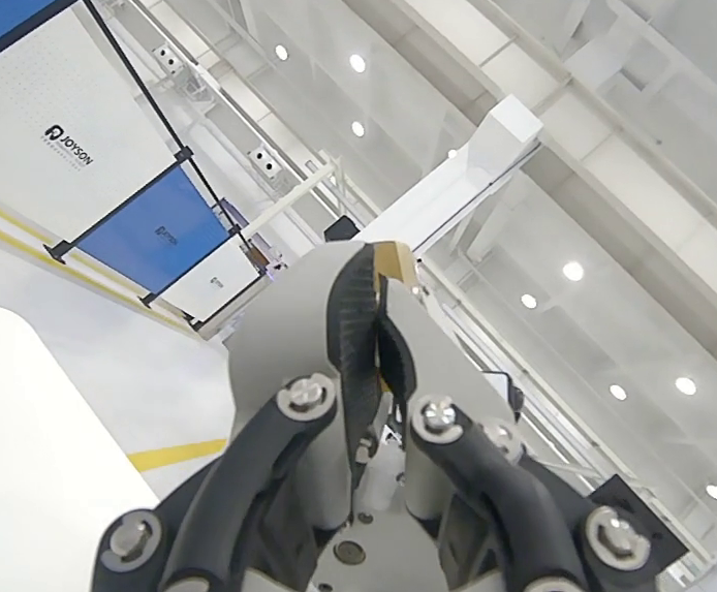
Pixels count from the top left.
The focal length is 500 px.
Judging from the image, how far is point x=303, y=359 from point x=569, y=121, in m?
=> 5.87
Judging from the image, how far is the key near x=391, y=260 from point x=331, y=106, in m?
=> 7.66
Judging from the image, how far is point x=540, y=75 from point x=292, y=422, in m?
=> 6.07
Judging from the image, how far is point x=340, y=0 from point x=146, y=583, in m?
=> 6.86
